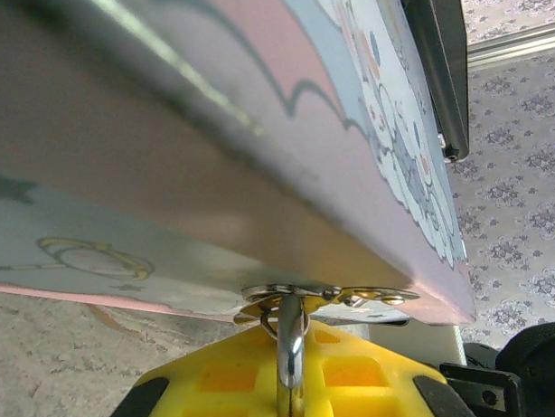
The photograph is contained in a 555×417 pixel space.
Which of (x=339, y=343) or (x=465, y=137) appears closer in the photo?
(x=339, y=343)

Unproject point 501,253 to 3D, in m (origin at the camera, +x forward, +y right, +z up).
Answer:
(0.648, 0.416, -0.084)

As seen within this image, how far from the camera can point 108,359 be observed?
0.371ft

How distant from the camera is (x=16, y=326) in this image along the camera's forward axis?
93mm

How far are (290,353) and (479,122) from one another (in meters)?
0.810

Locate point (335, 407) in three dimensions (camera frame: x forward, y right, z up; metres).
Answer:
(0.057, 0.010, -0.032)

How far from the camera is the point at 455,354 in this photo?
178 millimetres

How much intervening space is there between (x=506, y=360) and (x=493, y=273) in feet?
1.655

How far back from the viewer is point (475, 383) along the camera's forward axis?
16.3 centimetres

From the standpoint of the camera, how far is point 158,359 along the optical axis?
5.05 inches

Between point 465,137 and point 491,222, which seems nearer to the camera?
point 465,137

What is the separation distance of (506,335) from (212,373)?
2.338 feet

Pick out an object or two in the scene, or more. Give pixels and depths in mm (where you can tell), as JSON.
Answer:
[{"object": "pastel pink-and-blue tin", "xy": [287, 143]}, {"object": "silver hasp", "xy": [325, 296], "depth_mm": 73}]

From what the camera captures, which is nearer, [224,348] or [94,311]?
[224,348]

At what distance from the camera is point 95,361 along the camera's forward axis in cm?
10.9

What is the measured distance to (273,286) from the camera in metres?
0.071

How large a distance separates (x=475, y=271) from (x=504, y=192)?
163mm

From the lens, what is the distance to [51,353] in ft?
0.325
